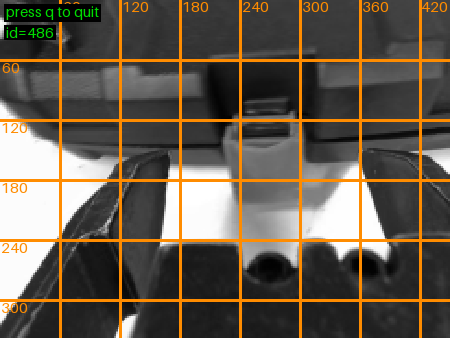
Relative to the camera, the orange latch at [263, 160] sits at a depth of four inches.
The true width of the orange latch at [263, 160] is one inch.
